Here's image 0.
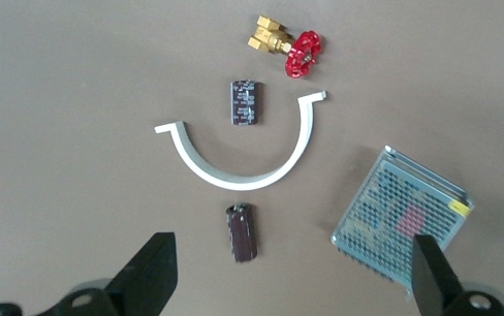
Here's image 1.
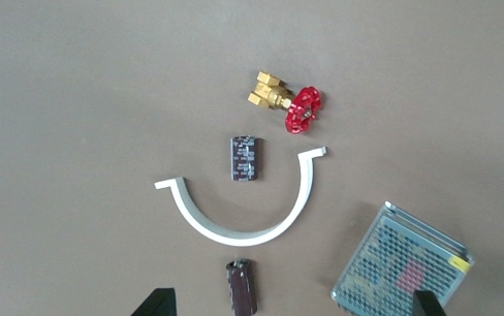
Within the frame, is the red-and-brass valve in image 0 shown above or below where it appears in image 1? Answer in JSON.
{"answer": "above"}
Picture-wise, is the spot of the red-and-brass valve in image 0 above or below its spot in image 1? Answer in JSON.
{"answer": "above"}
